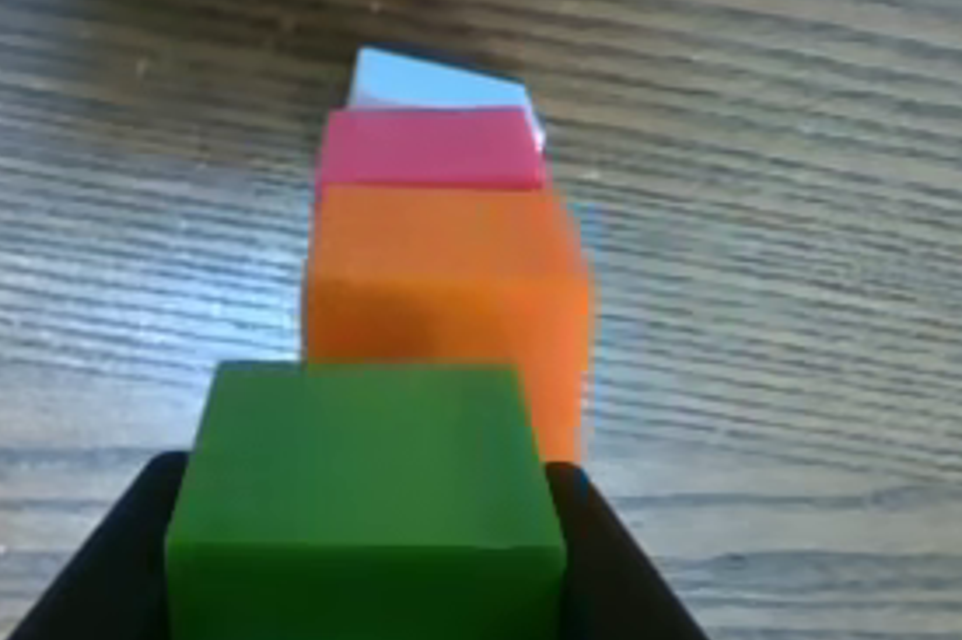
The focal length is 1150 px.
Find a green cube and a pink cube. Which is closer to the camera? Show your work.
Green cube: pixel (369, 547), depth ≈ 7.9 cm
Pink cube: pixel (390, 145), depth ≈ 13.4 cm
Compare the depths: 7.9 < 13.4
Answer: green cube
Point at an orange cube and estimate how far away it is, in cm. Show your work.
Position in the image: (446, 281)
Edges: (302, 320), (589, 326)
Apparent size = √((589 - 302)² + (326 - 320)²) = 287 px
Actual size ≈ 2.7 cm
Distance from the camera = focal length × actual size / apparent size = 1150 × 2.7 / 287 = 10.8 cm
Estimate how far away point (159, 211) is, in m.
0.181
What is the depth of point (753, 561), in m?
0.199
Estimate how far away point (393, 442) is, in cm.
9.0
